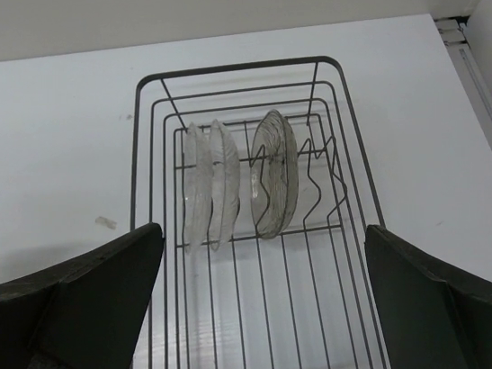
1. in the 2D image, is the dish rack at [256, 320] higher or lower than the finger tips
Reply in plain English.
In the 2D image, the dish rack at [256, 320] appears lower than the finger tips.
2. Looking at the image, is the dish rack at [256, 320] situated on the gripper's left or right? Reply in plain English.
To center on the dish rack at [256, 320], the arm must translate left.
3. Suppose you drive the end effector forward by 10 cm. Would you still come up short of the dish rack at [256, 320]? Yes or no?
No.
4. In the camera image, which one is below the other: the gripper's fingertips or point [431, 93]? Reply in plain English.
In the camera image, the gripper's fingertips are below point [431, 93].
